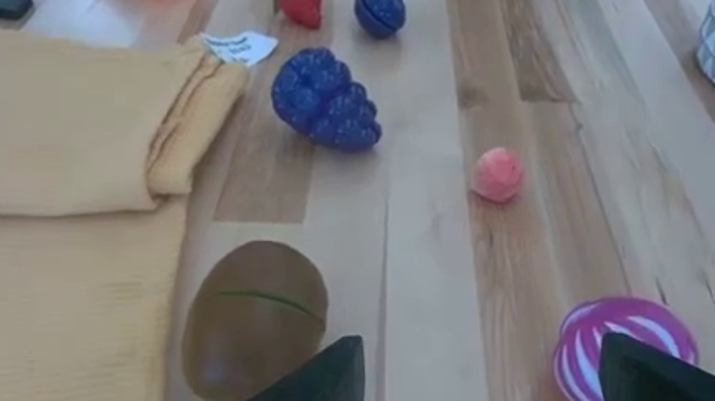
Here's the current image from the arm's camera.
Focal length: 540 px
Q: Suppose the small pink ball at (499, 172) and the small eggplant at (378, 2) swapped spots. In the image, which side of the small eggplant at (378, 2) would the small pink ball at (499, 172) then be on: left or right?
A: left
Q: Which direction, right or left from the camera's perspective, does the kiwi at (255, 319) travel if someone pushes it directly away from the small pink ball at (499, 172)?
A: left
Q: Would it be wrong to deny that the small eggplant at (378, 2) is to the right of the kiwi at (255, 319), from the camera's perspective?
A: yes
